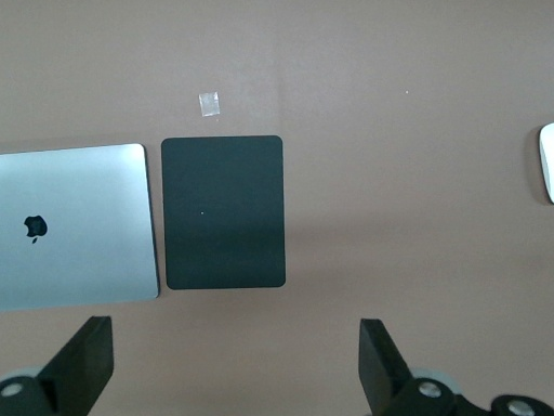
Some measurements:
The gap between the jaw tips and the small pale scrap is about 43 centimetres.
